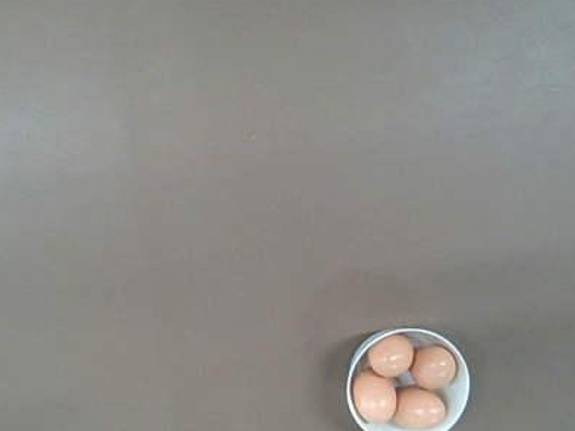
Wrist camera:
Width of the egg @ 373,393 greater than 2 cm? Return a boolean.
true
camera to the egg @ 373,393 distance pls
54.5 cm
